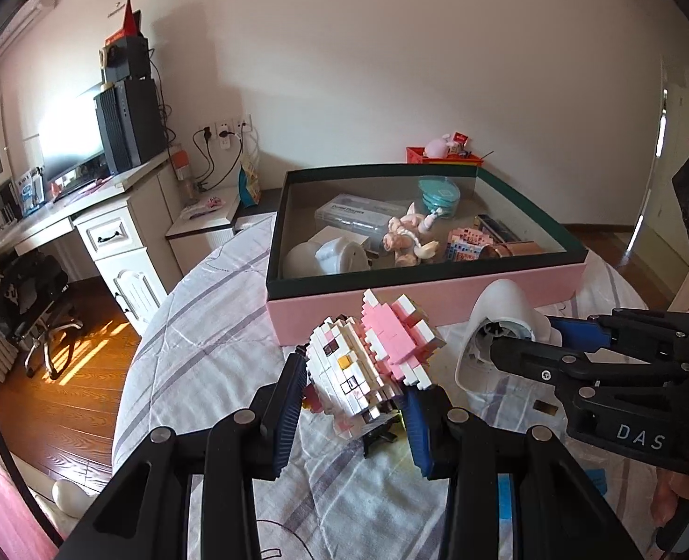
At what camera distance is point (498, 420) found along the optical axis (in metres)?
0.15

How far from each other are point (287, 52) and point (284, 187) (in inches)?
43.88

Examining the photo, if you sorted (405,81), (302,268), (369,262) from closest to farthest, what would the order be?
(302,268)
(369,262)
(405,81)

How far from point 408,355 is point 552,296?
0.22 metres

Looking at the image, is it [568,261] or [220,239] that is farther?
[220,239]

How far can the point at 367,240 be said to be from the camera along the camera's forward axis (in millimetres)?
270

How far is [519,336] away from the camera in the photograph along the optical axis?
0.14 metres

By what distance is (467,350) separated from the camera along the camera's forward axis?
16.1 cm

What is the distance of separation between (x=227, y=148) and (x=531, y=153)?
1706mm

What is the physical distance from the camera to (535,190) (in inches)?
60.45

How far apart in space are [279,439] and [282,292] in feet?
0.39

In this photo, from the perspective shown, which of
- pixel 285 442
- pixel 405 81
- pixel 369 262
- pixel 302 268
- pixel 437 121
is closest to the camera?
pixel 285 442

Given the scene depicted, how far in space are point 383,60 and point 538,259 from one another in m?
1.30

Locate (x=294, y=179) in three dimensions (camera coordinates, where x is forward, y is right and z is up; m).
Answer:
(0.358, -0.065, 0.131)

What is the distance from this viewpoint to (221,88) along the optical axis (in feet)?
3.28

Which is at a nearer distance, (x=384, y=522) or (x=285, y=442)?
(x=285, y=442)

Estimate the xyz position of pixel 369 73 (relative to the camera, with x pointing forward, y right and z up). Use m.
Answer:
(1.067, 0.113, 0.942)

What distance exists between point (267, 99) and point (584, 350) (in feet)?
4.50

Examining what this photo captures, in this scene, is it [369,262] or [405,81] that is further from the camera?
[405,81]

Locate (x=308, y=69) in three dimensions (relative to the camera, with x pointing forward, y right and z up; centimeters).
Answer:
(102.4, -16.3, 93.2)

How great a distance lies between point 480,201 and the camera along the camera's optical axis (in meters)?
0.39

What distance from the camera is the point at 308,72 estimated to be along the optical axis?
3.384ft

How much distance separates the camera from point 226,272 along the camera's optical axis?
0.919 ft
